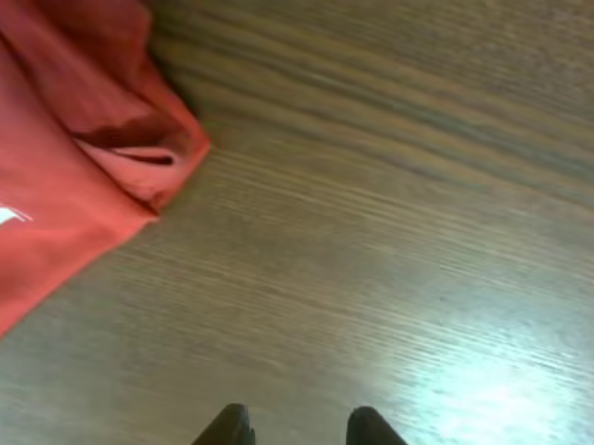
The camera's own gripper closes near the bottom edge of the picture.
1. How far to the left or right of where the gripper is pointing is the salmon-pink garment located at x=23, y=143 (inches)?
About 4 inches left.
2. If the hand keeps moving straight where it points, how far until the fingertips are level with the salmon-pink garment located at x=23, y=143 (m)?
0.09 meters more.
